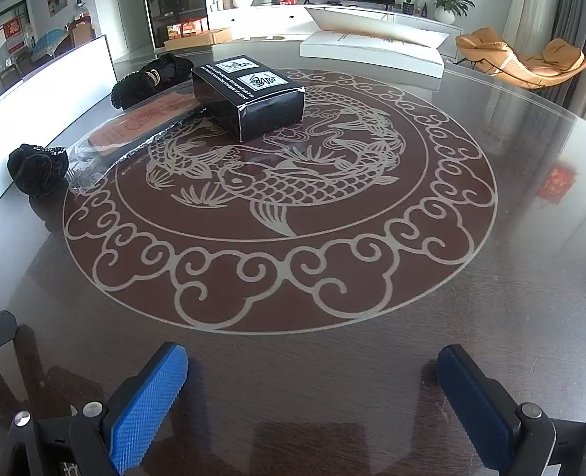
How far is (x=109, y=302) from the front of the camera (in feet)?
0.42

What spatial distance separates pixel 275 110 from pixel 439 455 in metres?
0.23

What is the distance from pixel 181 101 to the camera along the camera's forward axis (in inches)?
10.05

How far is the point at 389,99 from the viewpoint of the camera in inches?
10.42

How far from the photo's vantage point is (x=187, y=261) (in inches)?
5.66

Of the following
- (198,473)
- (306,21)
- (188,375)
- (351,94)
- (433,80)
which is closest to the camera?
(198,473)

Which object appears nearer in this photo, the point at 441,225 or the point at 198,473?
the point at 198,473

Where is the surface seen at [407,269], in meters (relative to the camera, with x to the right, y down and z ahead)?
(0.055, 0.015, 0.135)

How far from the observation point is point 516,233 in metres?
0.15

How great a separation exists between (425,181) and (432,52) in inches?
12.60

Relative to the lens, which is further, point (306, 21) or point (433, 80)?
point (306, 21)

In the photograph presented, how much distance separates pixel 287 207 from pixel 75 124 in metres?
0.37

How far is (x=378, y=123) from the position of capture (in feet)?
0.75

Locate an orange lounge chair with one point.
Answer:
[520,59]

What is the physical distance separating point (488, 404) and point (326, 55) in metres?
0.43

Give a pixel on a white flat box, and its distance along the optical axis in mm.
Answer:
(372, 53), 341 mm

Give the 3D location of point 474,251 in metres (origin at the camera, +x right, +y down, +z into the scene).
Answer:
(0.099, 0.006, 0.140)

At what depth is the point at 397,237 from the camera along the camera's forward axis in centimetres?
14.8

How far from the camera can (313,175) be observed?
0.599 feet
